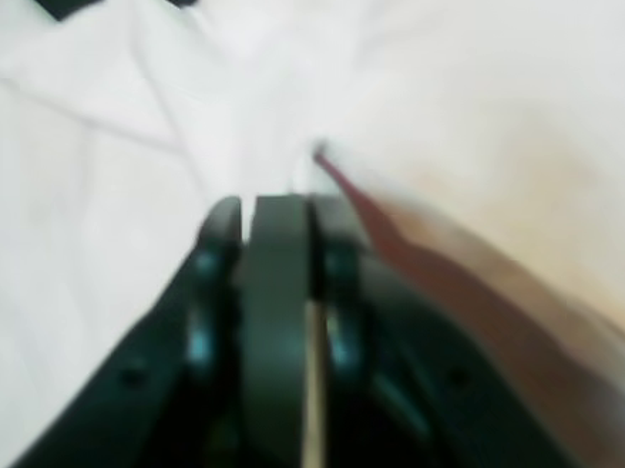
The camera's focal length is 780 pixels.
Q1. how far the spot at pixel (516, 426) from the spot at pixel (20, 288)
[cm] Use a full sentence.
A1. The estimated distance from the spot at pixel (20, 288) to the spot at pixel (516, 426) is 27.8 centimeters.

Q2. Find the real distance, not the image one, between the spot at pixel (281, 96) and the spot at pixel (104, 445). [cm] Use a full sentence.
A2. The estimated distance from the spot at pixel (104, 445) to the spot at pixel (281, 96) is 19.2 centimeters.

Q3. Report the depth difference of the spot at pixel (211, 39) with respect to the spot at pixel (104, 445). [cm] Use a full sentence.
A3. Along the depth axis, the spot at pixel (211, 39) lies beyond the spot at pixel (104, 445) by 19.9 centimeters.

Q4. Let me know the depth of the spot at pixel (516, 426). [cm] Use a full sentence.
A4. Looking through the camera, the spot at pixel (516, 426) is about 7.6 centimeters away.

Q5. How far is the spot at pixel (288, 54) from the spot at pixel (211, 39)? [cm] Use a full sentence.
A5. In the real scene, the spot at pixel (288, 54) and the spot at pixel (211, 39) are separated by 3.3 centimeters, point to point.

